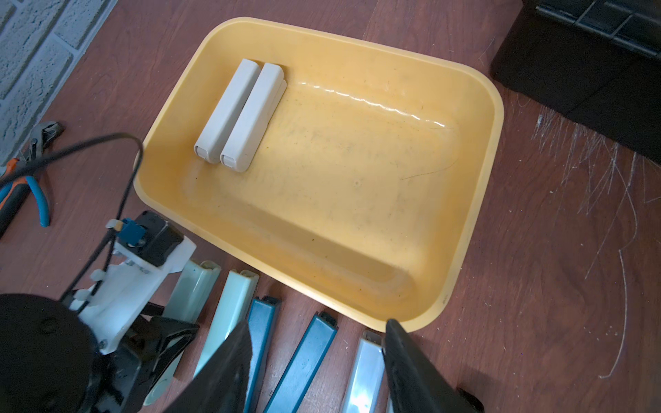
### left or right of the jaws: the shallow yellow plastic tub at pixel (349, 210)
right

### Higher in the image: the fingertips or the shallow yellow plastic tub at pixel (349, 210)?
the shallow yellow plastic tub at pixel (349, 210)

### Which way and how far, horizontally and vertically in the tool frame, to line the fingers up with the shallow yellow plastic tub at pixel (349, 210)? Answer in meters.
0.033 right, then 0.044 down

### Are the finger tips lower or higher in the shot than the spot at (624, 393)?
higher

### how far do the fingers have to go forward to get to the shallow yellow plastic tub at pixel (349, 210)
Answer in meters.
0.186

